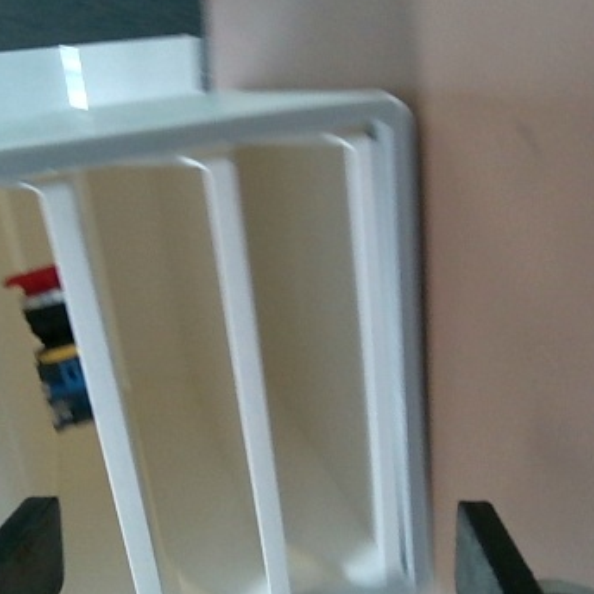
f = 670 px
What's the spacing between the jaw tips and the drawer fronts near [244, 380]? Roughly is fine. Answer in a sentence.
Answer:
Distance from the claw tips to the drawer fronts near [244, 380] is estimated at 15 cm.
